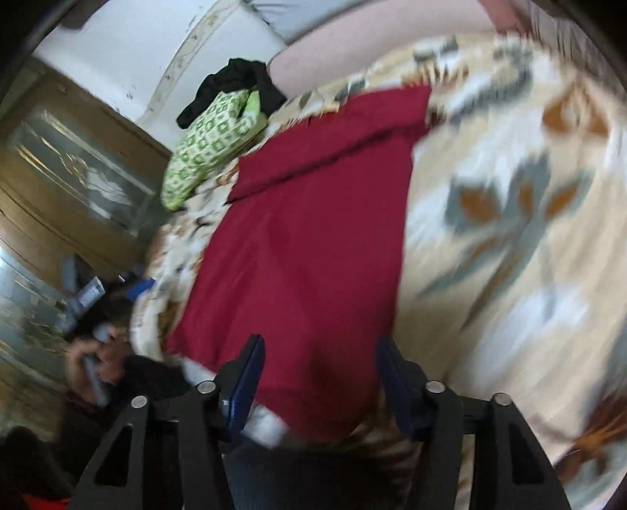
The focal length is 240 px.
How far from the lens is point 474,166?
164mm

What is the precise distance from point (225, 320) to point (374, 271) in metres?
0.17

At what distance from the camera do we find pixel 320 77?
1.519 ft

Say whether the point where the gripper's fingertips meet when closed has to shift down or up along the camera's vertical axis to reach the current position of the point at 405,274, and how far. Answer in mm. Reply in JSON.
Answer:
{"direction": "up", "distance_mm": 39}

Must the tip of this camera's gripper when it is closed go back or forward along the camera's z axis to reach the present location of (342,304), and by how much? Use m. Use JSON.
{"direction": "forward", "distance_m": 0.054}

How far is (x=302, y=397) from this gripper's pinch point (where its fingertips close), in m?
0.06

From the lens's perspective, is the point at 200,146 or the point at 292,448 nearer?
the point at 292,448

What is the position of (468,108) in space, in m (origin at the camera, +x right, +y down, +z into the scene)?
(0.184, -0.203, 0.193)

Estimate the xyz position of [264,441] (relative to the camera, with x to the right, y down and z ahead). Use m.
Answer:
(-0.044, 0.144, 0.176)

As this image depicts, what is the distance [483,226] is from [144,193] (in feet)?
4.92

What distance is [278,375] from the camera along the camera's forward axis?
186mm

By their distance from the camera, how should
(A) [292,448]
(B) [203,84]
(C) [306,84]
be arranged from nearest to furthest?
(A) [292,448] → (C) [306,84] → (B) [203,84]

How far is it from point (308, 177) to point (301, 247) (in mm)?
124

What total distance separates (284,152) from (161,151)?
118.7cm

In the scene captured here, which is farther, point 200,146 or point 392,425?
point 200,146

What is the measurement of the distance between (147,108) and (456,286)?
160.4 centimetres

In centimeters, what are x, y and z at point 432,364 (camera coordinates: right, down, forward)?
(7.1, 5.2, 12.8)

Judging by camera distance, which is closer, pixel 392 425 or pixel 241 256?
pixel 392 425

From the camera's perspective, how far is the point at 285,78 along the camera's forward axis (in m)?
0.50

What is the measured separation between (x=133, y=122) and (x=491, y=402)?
173.1 centimetres

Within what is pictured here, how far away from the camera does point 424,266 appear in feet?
0.53

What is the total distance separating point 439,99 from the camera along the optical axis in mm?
220

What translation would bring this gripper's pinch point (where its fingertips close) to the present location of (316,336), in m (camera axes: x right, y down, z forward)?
(0.000, 0.009, 0.054)

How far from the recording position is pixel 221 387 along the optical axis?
0.253ft

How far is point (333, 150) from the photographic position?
0.29 meters

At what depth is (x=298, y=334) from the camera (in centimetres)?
19.3

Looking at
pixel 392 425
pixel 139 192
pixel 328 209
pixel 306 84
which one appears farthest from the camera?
pixel 139 192
